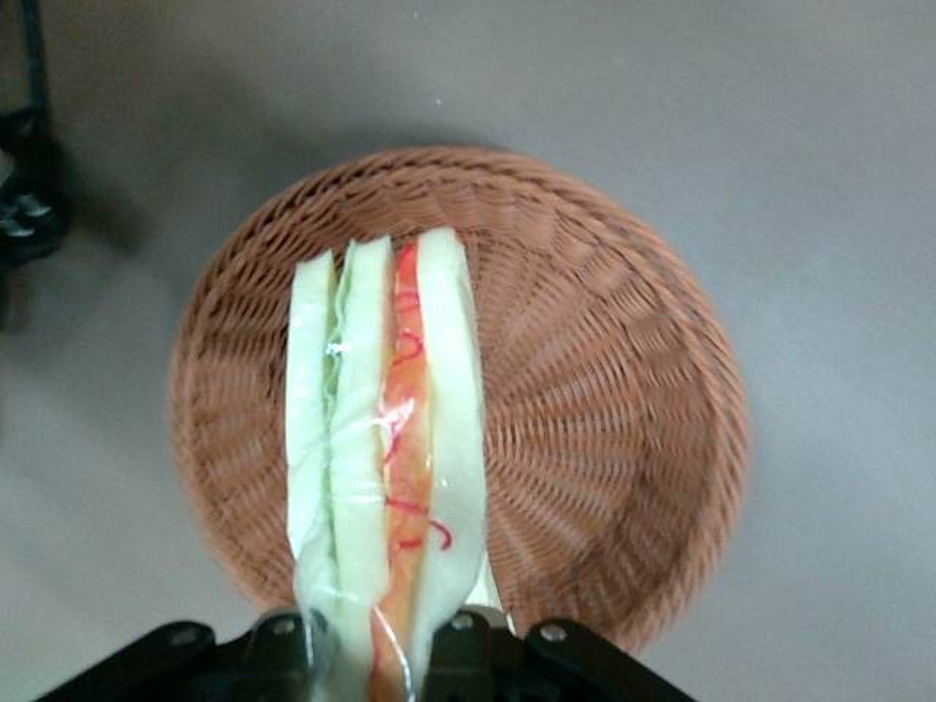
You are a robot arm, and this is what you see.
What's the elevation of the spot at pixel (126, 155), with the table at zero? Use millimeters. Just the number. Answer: 0
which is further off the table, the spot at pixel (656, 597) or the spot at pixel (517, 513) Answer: spot at pixel (656, 597)
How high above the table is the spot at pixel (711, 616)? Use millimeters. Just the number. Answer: 0
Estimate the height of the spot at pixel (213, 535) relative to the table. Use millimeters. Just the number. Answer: 55
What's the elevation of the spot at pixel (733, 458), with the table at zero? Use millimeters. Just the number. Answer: 59
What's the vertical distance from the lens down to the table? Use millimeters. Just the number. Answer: 313
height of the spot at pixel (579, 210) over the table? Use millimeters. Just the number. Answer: 58
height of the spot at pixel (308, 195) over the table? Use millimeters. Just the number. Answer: 53
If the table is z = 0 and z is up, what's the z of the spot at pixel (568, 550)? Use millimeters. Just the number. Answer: 16
